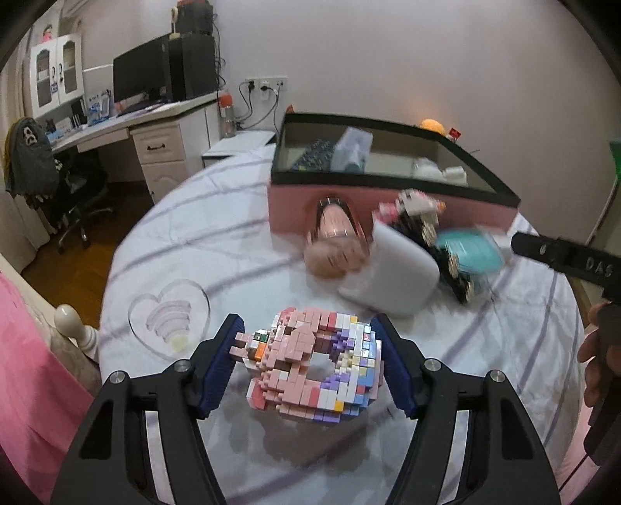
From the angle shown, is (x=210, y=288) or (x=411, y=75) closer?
(x=210, y=288)

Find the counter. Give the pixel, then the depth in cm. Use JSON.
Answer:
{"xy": [241, 249], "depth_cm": 19.0}

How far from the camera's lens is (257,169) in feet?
0.982

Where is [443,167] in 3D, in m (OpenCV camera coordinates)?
(0.243, -0.154, 0.346)

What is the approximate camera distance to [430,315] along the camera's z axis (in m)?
0.152

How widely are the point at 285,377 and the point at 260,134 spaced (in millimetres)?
1435

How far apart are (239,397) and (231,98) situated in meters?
1.446

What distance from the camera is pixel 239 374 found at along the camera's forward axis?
0.119 m

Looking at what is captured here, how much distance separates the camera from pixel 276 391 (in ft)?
0.247

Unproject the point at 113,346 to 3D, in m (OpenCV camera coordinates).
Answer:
(-0.135, 0.064, 0.119)

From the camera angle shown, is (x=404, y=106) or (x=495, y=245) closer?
(x=495, y=245)

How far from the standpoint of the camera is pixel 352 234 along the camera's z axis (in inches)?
6.20

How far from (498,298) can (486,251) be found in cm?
4.6

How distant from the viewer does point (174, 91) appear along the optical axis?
2.787 feet

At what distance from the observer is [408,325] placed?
14.7cm

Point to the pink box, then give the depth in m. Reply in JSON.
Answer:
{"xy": [290, 210], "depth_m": 0.195}

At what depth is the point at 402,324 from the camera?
0.147 metres

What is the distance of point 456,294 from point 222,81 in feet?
5.068

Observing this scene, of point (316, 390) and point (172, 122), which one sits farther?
point (172, 122)
